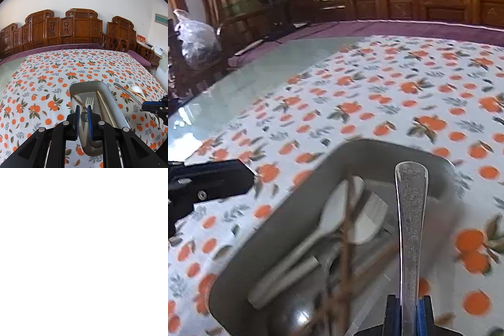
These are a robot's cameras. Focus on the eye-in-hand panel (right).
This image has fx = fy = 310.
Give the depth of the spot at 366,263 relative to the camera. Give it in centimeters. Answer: Roughly 25.1 centimeters
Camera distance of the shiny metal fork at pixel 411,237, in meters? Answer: Roughly 0.134 meters
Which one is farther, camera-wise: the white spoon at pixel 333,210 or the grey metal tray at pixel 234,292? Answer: The white spoon
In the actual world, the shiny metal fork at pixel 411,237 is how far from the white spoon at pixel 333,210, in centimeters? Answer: Roughly 16.7 centimeters
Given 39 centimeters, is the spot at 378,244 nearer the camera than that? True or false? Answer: True
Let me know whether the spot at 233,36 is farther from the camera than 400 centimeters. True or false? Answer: False
